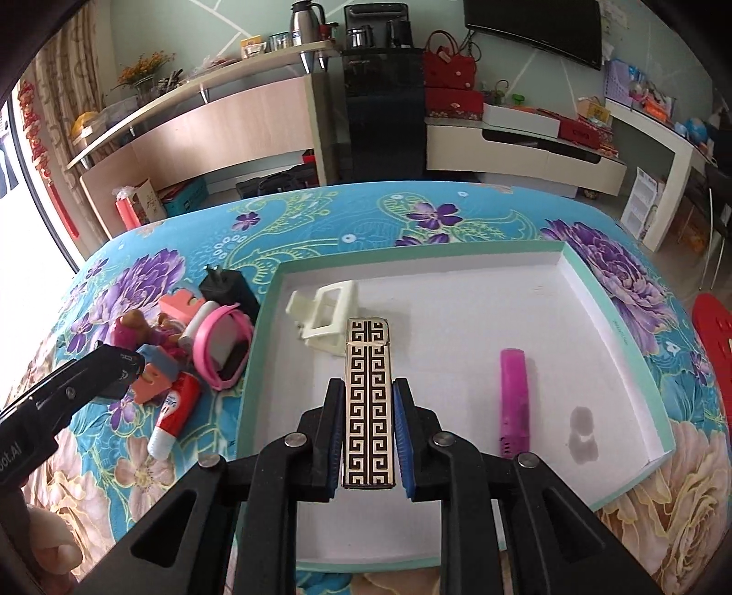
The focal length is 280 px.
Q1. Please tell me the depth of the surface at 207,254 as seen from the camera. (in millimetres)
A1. I'd estimate 312 millimetres.

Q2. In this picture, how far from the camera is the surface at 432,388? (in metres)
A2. It's roughly 0.182 metres from the lens.

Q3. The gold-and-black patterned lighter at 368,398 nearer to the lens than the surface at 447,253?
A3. Yes.

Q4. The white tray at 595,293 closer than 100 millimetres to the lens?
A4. No.

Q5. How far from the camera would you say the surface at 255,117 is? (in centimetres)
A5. The depth is 105.2 centimetres.

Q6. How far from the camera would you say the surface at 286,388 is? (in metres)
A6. 0.193 metres from the camera.

